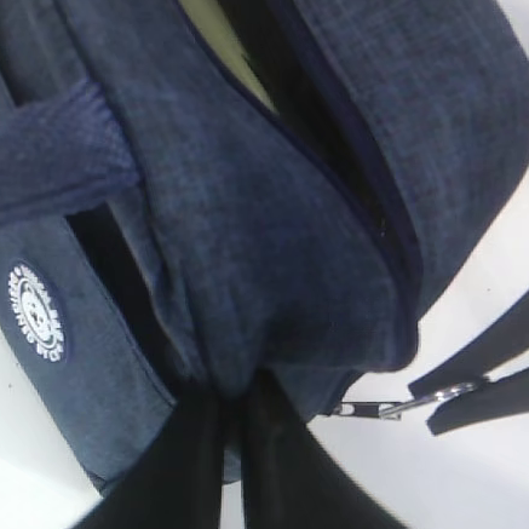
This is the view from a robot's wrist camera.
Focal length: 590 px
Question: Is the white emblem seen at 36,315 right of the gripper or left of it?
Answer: The answer is left.

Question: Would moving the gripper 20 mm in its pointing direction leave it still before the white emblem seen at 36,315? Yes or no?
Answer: yes

